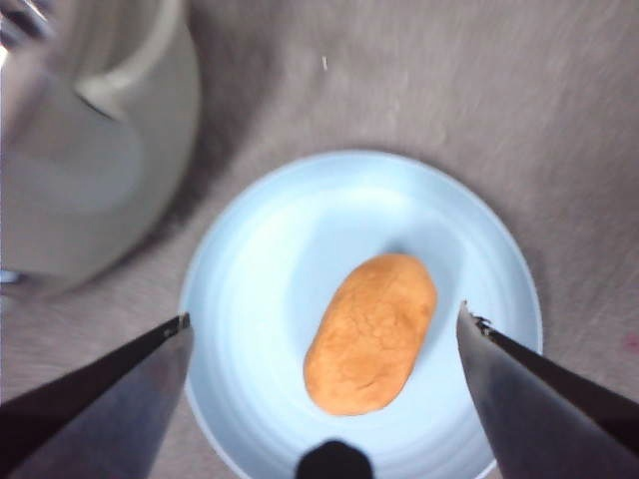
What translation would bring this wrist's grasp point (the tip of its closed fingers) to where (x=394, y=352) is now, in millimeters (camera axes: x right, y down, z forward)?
(32, 29, 80)

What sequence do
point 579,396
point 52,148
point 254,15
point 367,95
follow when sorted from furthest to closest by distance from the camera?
point 254,15
point 367,95
point 52,148
point 579,396

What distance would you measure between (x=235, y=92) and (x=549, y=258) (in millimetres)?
230

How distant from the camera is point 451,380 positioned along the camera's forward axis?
0.26m

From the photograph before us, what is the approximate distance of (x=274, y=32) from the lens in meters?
0.32

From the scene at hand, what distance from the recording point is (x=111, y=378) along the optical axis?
8.9 centimetres

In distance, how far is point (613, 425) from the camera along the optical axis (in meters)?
0.07

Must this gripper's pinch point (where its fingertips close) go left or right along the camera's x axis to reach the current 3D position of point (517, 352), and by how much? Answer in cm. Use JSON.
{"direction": "right", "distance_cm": 4.4}

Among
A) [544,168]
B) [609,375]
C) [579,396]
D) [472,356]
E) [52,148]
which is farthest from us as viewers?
[544,168]

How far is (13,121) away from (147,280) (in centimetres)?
14.6

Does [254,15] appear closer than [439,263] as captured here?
No

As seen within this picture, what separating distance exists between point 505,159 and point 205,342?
0.21 meters

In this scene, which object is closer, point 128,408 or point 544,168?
point 128,408

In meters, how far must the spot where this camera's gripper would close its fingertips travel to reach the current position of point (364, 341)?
0.09

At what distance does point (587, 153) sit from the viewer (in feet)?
0.90

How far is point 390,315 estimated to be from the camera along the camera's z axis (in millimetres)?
216

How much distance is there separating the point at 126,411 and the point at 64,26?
6.12 inches

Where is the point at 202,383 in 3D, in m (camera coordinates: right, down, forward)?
(-0.072, 0.084, 0.260)

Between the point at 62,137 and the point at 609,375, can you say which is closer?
the point at 62,137

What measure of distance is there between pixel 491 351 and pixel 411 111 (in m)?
0.21

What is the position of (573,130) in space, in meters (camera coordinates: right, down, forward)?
(0.151, -0.066, 0.278)

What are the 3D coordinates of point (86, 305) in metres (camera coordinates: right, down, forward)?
(-0.159, 0.045, 0.298)

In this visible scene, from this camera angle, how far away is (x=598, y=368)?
25.4 cm

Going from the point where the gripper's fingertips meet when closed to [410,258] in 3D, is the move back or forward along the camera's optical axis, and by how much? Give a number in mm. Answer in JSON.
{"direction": "forward", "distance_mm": 100}

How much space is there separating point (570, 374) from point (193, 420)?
0.783 ft

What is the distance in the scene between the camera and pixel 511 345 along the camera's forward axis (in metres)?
0.11

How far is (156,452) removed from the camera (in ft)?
0.36
